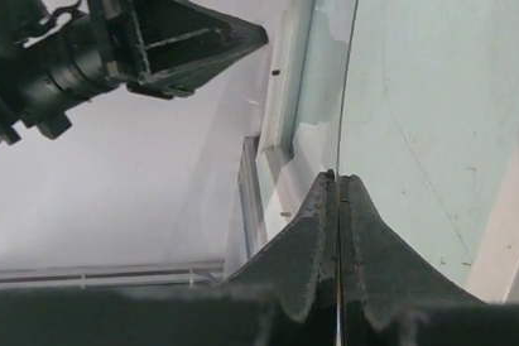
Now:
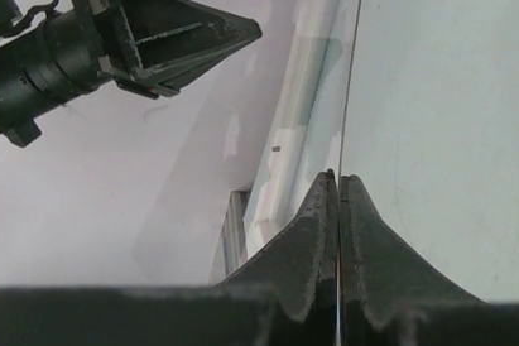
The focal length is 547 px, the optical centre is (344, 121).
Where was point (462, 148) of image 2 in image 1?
[441, 20]
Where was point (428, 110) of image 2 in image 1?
out of view
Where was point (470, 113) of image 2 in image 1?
out of view
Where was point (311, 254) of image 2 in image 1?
on the gripper
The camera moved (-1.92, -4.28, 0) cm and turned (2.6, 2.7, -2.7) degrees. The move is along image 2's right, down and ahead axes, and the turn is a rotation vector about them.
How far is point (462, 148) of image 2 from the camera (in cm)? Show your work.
In image 1: (441, 20)
Lens distortion: small
Without the rotation = (441, 20) rotated by (-2.6, -2.7, 2.7) degrees = (418, 50)
Disparity in y = 50 - 148 = -98 px
Pixels from centre = 50 - 121 = -71 px
Depth = (focal length * move down - pixels from centre * move ahead) / disparity = (547 * (-4.28) - (-71) * 0) / (-98) = (-2341.16 - 0) / (-98) = -2341.16 / (-98) = 23.9 cm
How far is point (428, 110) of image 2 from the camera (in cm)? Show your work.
In image 1: out of view, so can't triangulate
Depth by eye ≈ 26.8 cm
